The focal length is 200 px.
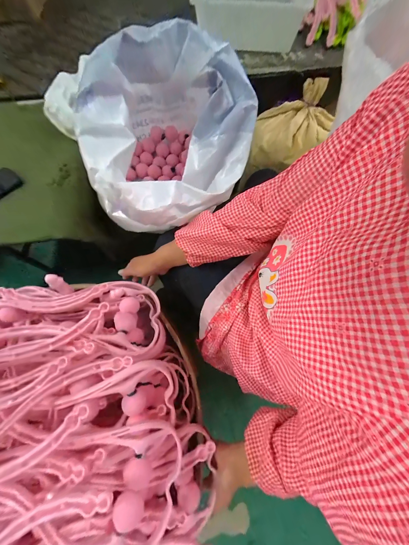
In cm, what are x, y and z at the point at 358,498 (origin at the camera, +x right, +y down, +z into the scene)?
(12.3, 18.1, 16.0)

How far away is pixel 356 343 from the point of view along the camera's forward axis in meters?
0.149

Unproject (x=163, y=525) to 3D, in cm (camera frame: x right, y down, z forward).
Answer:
(-6.5, 39.5, 31.4)

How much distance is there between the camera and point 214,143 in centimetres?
42.3

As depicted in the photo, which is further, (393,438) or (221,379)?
(221,379)

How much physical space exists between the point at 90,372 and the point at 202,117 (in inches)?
20.75

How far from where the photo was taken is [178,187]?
422mm

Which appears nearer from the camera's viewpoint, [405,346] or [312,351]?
[405,346]

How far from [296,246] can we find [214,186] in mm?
244

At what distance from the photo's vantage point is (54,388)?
0.322 metres

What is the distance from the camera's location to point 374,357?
136 millimetres

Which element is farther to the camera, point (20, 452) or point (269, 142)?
point (269, 142)

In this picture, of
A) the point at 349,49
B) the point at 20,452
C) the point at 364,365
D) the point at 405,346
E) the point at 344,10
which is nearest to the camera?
the point at 405,346

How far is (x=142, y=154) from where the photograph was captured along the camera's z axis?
2.020ft

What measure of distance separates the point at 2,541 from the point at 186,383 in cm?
30.9

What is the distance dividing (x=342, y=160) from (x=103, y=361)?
1.492 feet

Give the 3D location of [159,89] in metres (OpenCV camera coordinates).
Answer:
(-0.091, -0.370, 0.407)

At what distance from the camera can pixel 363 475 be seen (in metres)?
0.160

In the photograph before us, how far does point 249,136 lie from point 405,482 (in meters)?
0.500

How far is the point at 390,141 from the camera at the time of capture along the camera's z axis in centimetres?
17.9

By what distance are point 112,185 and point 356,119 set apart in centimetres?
34.2

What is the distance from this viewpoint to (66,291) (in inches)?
16.74

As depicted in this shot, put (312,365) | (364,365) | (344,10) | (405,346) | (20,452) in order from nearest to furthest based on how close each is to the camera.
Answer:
1. (405,346)
2. (364,365)
3. (312,365)
4. (20,452)
5. (344,10)
